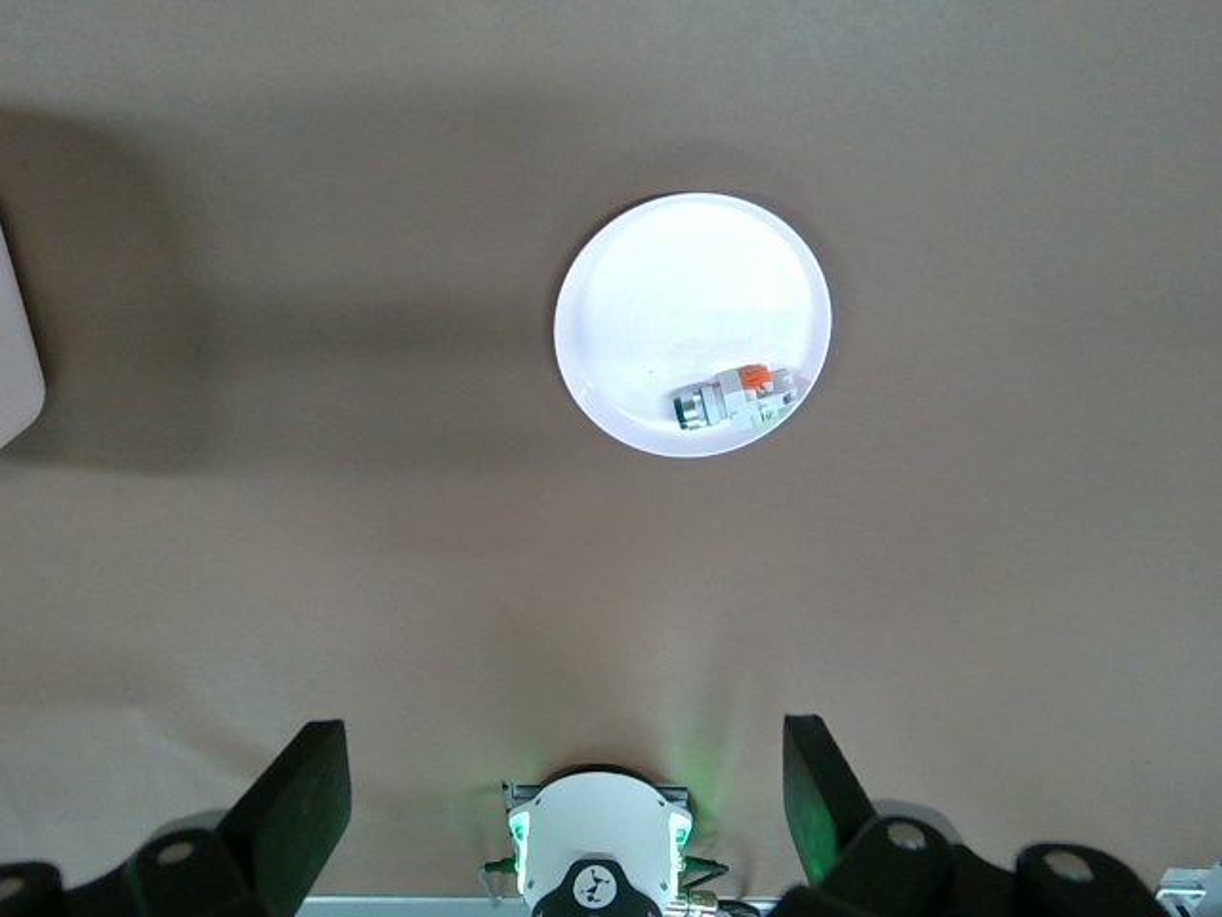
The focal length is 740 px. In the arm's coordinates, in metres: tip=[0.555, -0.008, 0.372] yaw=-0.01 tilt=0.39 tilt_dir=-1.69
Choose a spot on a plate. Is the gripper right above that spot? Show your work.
Plate: at (694, 287)
Going straight down, the gripper lands at: (615, 279)
Gap right in the image: about 0.053 m
Gap up in the image: about -0.007 m
Image right, in the arm's axes = (cos(yaw), sin(yaw)) = (cos(-0.01), sin(-0.01)) = (1.000, -0.010)
Image up, in the arm's axes = (-sin(yaw), cos(yaw)) = (0.010, 1.000)
Move = gap right * image right + gap up * image up = 0.053 * (1.000, -0.010) + (-0.007) * (0.010, 1.000) = (0.053, -0.008) m
Target = tip + move = (0.555, -0.008) + (0.053, -0.008) = (0.608, -0.016) m
Length of the move = sqrt(0.053^2 + (-0.008)^2) = 0.054 m
Lined up (within 0.02 m)? 0.054 >= 0.02, so no
